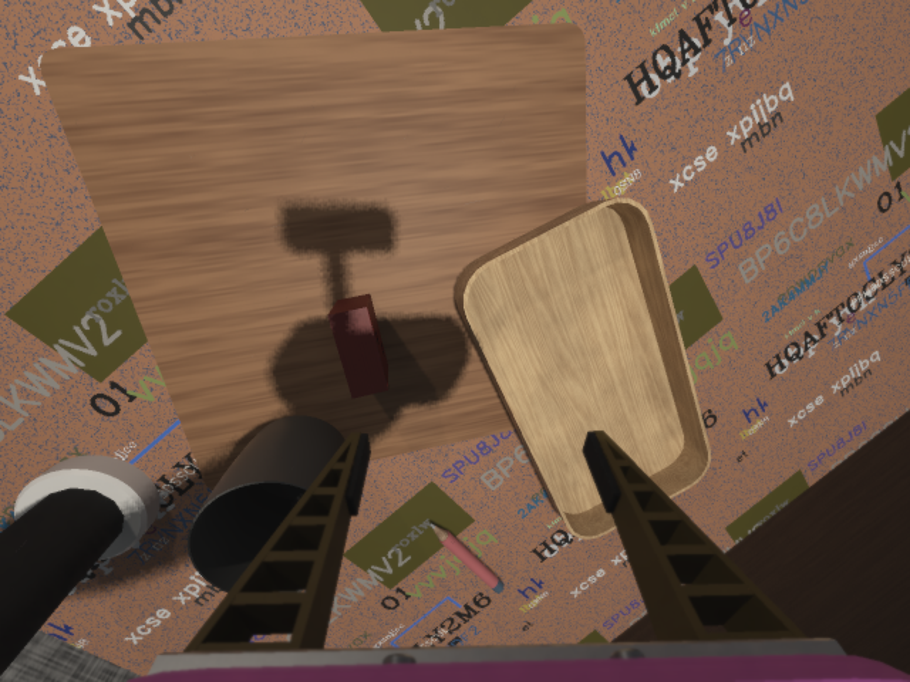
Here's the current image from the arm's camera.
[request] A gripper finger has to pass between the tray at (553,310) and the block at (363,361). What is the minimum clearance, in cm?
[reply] 7.0
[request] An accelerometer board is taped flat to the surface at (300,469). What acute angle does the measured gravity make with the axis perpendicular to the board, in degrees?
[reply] 89
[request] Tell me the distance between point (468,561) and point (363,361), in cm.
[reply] 27.1
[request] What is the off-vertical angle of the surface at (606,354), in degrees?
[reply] 90
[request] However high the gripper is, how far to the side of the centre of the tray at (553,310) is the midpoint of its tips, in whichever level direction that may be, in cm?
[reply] 18.2
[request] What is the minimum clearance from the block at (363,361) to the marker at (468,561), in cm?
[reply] 17.9
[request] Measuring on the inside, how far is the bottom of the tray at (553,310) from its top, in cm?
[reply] 3.2
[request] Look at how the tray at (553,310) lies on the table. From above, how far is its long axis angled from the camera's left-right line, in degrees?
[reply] 64
